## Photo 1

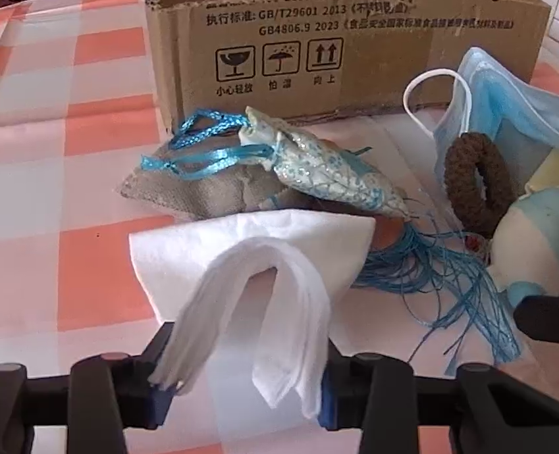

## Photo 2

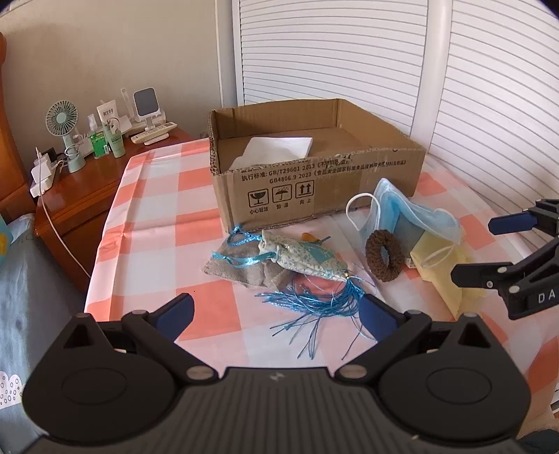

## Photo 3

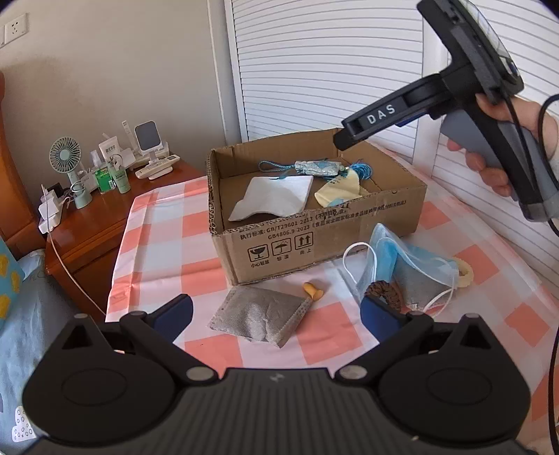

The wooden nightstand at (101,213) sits 55.2 centimeters from the camera.
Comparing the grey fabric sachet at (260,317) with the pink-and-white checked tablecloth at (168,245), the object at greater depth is the pink-and-white checked tablecloth.
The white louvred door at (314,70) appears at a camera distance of 60.8 centimeters.
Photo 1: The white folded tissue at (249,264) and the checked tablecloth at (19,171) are 16.1 centimeters apart.
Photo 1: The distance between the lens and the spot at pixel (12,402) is 7.5 centimeters.
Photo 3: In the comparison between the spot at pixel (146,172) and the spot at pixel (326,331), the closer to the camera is the spot at pixel (326,331).
